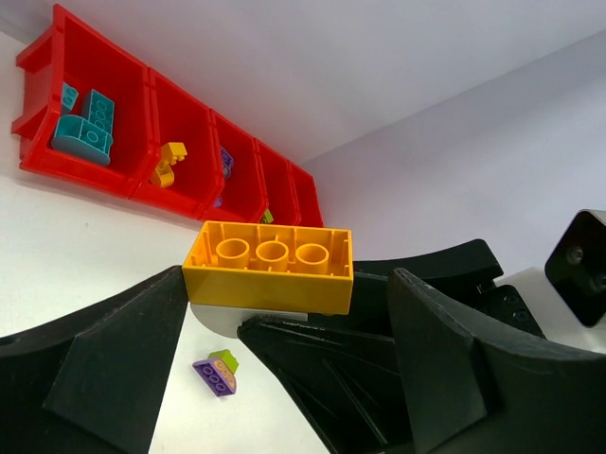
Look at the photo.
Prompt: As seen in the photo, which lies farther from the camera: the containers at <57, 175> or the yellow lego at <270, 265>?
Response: The containers

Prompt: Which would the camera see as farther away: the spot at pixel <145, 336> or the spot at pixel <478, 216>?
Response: The spot at pixel <478, 216>

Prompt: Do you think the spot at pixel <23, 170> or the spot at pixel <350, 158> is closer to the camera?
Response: The spot at pixel <23, 170>

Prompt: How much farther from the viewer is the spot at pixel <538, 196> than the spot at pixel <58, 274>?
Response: 309 millimetres

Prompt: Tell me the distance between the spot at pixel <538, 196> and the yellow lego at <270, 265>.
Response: 723 millimetres

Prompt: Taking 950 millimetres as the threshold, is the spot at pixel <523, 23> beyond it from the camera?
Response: No

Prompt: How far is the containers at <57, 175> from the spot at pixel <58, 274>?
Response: 103 millimetres

